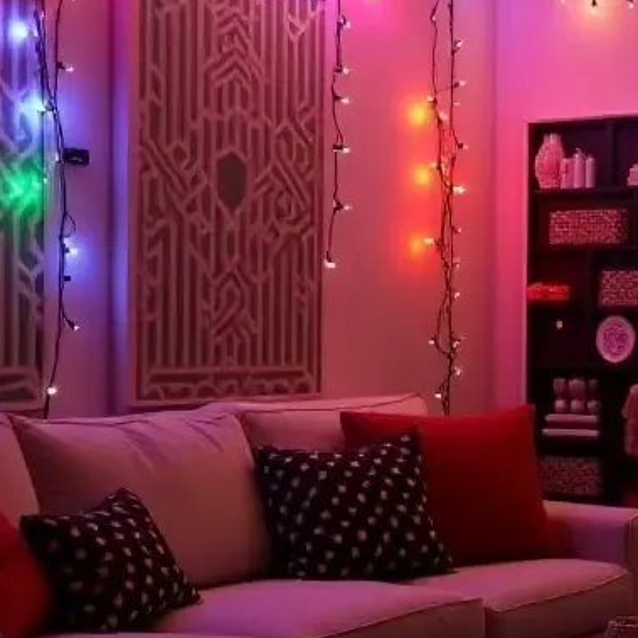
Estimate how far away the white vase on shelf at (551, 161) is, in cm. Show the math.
Opposite edges: (553, 133), (545, 190)
True size ≈ 20.7 cm
Apparent size = √((553 - 545)² + (190 - 133)²) = 58 px
Focal length ≈ 1700 px
Distance from the camera = focal length · true size / apparent size = 1700 · 20.7 / 58 = 606.7 cm
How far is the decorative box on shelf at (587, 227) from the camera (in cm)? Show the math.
Opposite edges: (546, 229), (629, 226)
True size ≈ 29.4 cm
Apparent size = √((629 - 546)² + (229 - 226)²) = 83 px
Distance from the camera = focal length · true size / apparent size = 1700 · 29.4 / 83 = 602.2 cm
